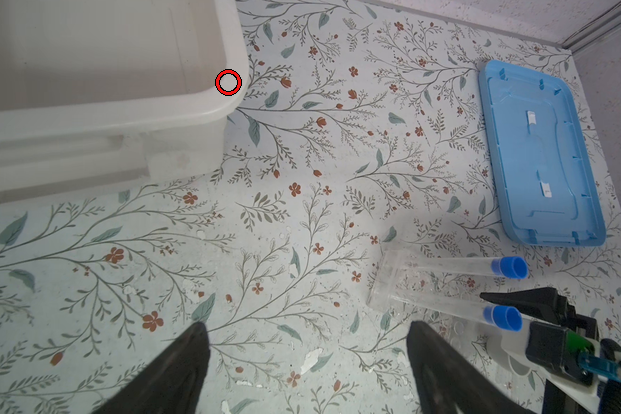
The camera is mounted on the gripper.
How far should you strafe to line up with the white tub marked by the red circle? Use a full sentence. Lining my fingers up with the white tub marked by the red circle takes a sideways move of 1.9 inches left.
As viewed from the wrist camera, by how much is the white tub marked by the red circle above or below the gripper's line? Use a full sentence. In the tool frame, the up-or-down offset from the tool line to the white tub marked by the red circle is 3.3 inches up.
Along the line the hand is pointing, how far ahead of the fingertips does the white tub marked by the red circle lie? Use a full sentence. In the pointing direction, the distance still to close between the jaws and the white tub marked by the red circle is 3.7 inches.
